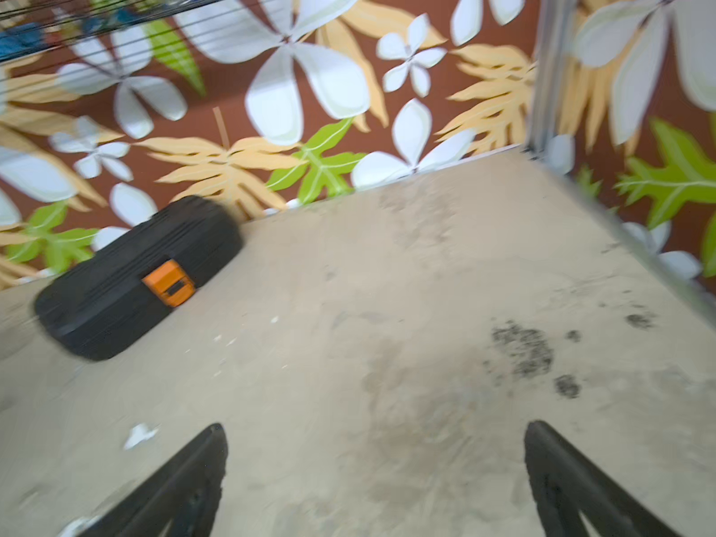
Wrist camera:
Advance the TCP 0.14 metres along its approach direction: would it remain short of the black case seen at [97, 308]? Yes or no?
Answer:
Yes
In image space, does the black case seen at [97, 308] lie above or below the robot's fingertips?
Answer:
Above
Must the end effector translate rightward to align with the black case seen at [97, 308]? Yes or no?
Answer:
No
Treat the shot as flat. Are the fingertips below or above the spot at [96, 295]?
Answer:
Below
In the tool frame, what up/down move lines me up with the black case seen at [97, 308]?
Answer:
Down: 0.106 metres
